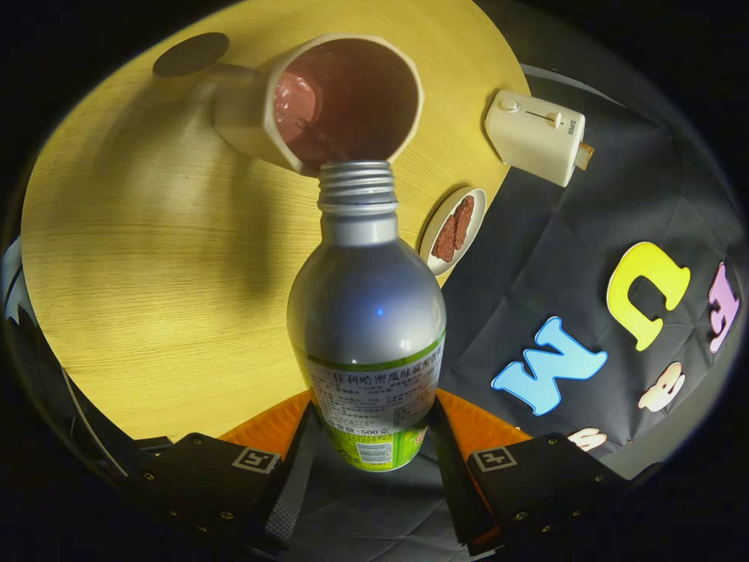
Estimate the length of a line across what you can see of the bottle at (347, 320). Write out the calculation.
True span: about 5.7 cm
Opposite edges: (291, 341), (438, 288)
Span in the image = sqrt((438 - 291)^2 + (341 - 288)^2) = 156 px
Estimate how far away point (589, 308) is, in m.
0.546
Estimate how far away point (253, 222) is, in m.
0.199
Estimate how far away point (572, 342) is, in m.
0.579
